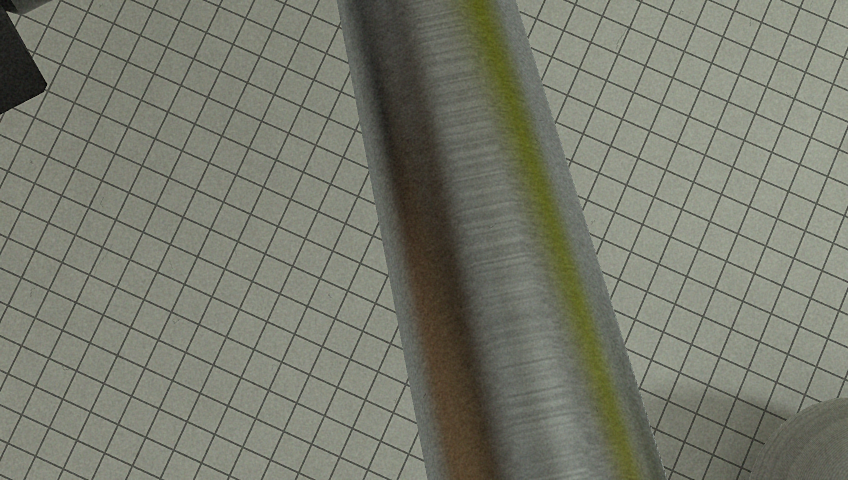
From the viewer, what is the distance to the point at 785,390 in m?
0.39

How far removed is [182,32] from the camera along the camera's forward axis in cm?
40.5

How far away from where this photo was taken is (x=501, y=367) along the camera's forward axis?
180mm

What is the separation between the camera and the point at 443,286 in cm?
19.2

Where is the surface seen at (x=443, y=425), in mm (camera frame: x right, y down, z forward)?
(3, 31, 183)

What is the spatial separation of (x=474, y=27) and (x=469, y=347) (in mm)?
72

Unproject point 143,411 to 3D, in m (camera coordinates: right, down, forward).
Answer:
(-0.100, 0.061, 0.390)

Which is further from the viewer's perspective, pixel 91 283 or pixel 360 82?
pixel 91 283

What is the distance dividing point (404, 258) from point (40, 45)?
256mm

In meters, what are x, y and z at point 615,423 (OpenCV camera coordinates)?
(0.031, 0.030, 0.176)

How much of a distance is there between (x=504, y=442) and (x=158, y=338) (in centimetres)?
24.5

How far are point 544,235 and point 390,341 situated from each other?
204 mm

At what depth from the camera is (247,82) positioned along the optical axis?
403 mm

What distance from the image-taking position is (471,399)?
7.09 inches

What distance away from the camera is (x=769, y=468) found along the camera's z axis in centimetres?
34.5

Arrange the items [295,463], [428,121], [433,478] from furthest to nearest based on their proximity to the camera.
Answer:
[295,463] → [428,121] → [433,478]

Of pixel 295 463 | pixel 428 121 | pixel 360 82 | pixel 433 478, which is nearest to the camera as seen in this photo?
pixel 433 478

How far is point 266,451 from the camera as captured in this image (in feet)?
1.27

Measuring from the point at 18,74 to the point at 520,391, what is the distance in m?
0.17

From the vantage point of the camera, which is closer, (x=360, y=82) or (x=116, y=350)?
(x=360, y=82)

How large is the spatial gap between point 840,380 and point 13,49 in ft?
0.97

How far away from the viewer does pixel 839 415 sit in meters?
0.34

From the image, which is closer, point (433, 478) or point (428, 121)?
point (433, 478)
